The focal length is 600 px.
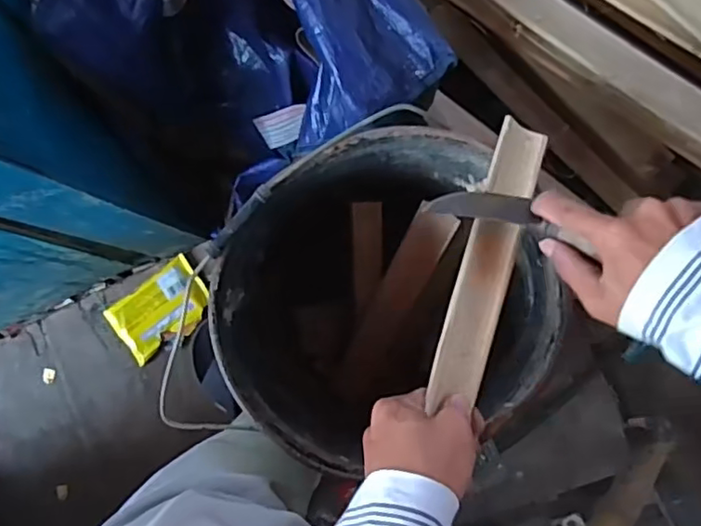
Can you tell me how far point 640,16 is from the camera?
25.06 inches

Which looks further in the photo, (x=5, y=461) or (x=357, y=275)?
(x=5, y=461)

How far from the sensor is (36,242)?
0.650 metres

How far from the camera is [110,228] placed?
2.237 feet

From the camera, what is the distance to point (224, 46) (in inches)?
26.09

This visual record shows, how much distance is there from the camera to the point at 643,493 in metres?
0.654

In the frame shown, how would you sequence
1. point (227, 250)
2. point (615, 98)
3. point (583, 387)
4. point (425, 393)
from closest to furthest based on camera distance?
point (425, 393), point (227, 250), point (615, 98), point (583, 387)

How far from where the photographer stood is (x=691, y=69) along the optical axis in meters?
0.632

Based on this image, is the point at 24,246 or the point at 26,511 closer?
the point at 24,246

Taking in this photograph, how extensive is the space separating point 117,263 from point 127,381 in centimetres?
18.5

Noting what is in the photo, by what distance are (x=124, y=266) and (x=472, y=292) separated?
0.557 metres

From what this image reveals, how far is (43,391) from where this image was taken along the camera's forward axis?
0.886m

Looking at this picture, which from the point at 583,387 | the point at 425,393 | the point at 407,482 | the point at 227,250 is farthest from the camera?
the point at 583,387

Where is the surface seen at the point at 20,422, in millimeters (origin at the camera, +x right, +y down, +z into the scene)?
(-478, 231, 876)

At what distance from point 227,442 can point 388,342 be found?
22.3 centimetres

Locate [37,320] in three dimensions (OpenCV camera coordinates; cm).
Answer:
(-46.8, 8.5, 90.3)

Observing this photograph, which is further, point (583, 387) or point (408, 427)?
point (583, 387)

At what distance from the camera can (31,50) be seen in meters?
0.587

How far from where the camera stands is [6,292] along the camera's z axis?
749 millimetres

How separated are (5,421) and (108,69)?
1.856 ft

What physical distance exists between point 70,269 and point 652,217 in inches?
26.55

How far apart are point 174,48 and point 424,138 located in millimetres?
350

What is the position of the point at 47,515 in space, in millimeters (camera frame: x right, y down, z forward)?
(-440, 366, 878)
